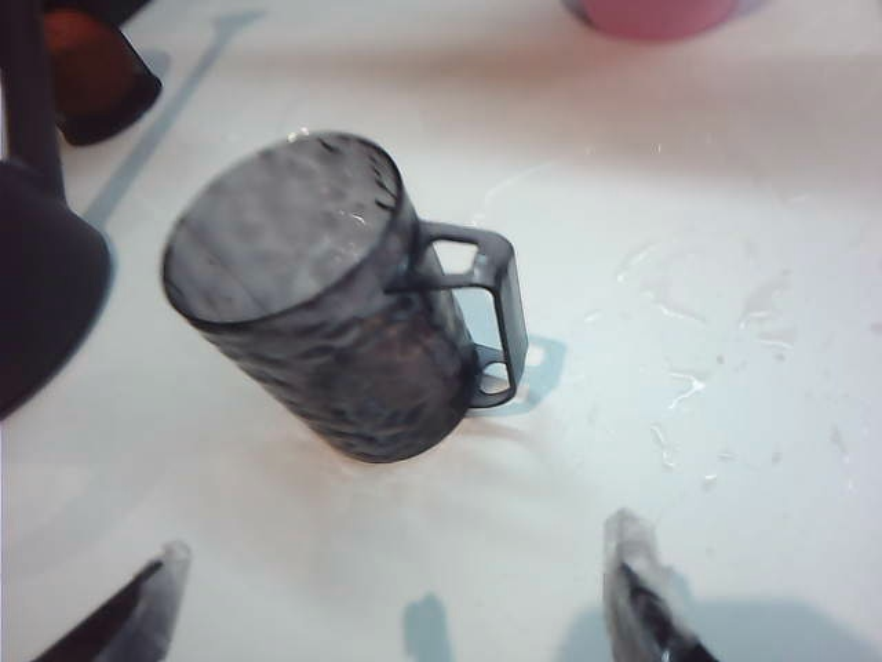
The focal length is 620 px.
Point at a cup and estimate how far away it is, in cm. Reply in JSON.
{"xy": [335, 323], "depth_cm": 16.7}
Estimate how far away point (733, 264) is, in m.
0.243
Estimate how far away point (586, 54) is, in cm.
35.0
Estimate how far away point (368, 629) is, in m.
0.202
